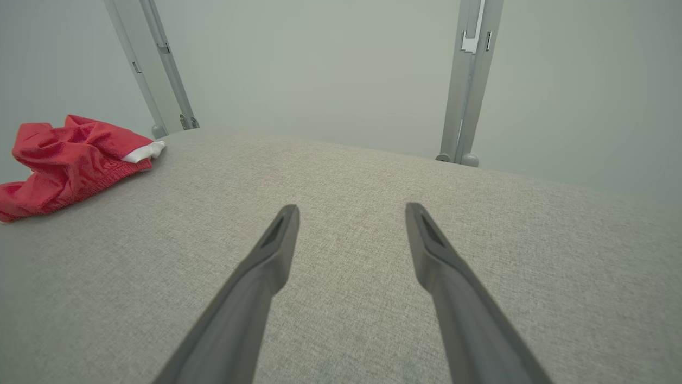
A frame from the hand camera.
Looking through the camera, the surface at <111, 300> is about 8.4 in away.
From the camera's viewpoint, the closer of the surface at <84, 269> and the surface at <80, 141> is the surface at <84, 269>.
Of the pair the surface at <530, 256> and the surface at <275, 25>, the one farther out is the surface at <275, 25>.
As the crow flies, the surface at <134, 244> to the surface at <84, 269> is 1.8 in.
